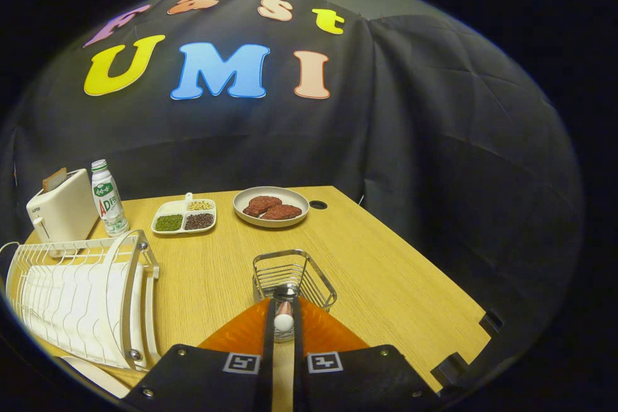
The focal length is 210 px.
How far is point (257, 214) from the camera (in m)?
0.256
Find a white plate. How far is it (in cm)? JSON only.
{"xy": [291, 198], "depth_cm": 30.2}
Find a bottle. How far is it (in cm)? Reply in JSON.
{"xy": [116, 214], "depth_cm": 18.3}
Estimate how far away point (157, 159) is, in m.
0.320
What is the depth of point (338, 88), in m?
0.376
